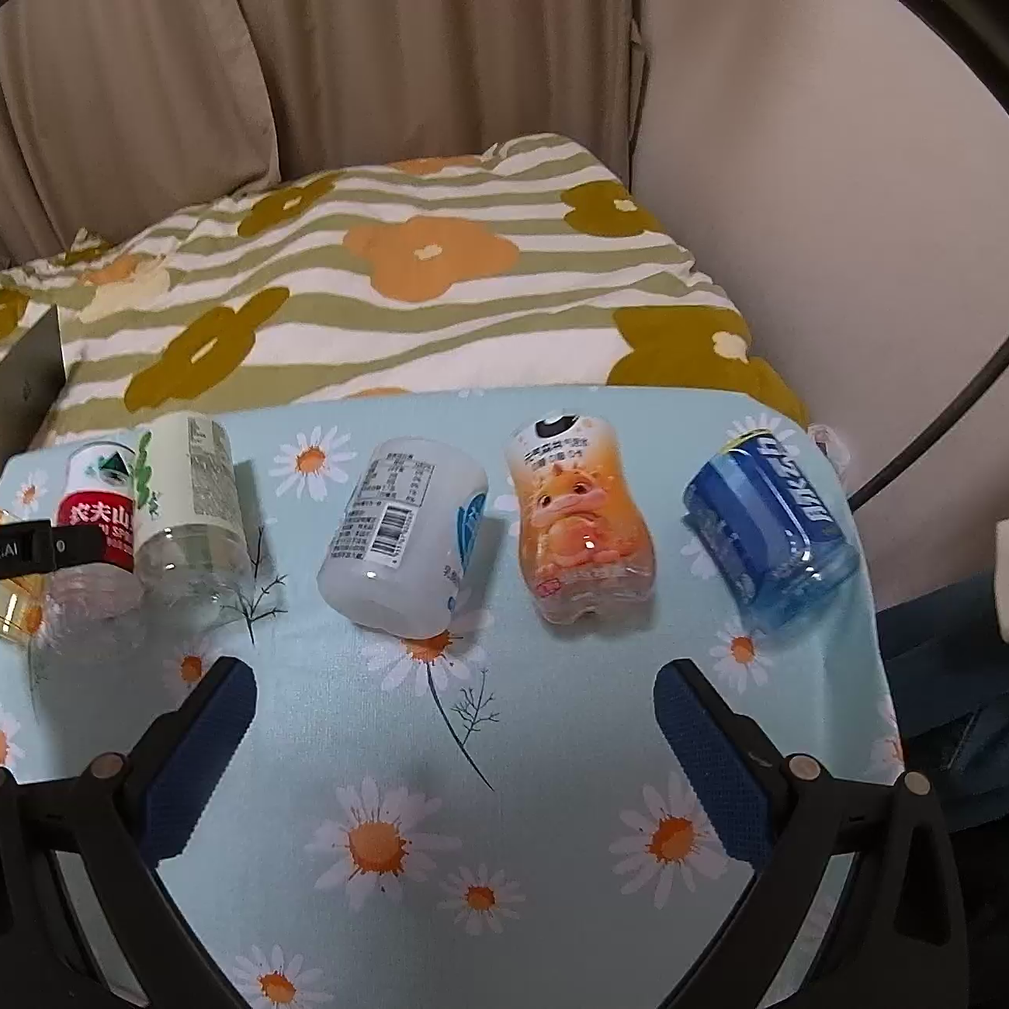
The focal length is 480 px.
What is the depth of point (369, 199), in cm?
80.0
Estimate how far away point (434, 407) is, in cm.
29.9
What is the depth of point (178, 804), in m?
0.07
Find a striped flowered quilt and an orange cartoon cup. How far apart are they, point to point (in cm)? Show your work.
Striped flowered quilt: at (511, 264), depth ~ 68.2 cm
Orange cartoon cup: at (585, 541), depth ~ 18.3 cm
Gap in the image plane ~ 43.5 cm
Depth gap = 68.2 - 18.3 = 49.9 cm
Straight-line distance = sqrt(gap in the image plane**2 + depth gap**2) = sqrt(43.5**2 + 49.9**2) = 66.2 cm
